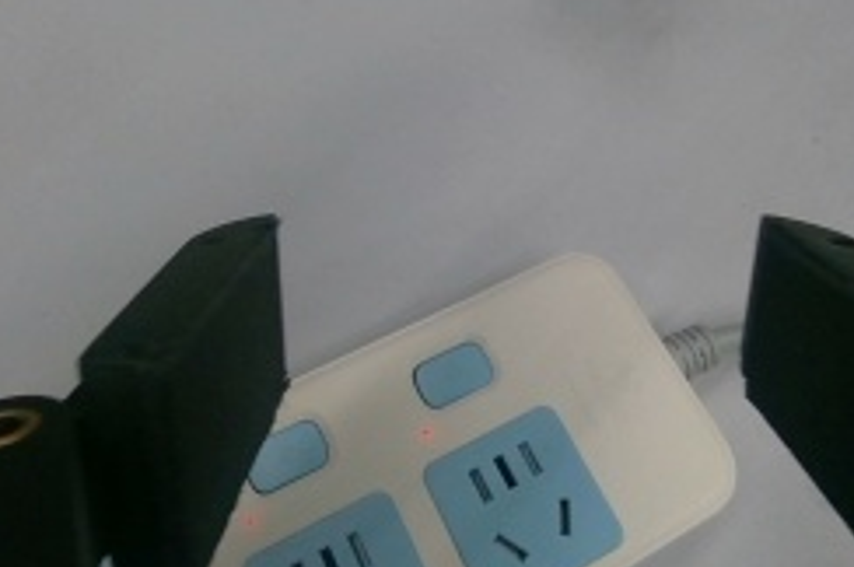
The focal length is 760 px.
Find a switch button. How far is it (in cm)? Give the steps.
Position in the image: (453, 376)
Edge pixels: (417, 392), (489, 356)
Apparent size = sqrt((489 - 417)^2 + (392 - 356)^2) = 80 px
True size ≈ 1.9 cm
Depth = focal length * true size / apparent size = 760 * 1.9 / 80 = 18.1 cm
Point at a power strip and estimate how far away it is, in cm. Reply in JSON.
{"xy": [495, 449], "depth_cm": 17.2}
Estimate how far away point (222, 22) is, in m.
0.259
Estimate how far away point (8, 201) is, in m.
0.225
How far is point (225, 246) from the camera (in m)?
0.093
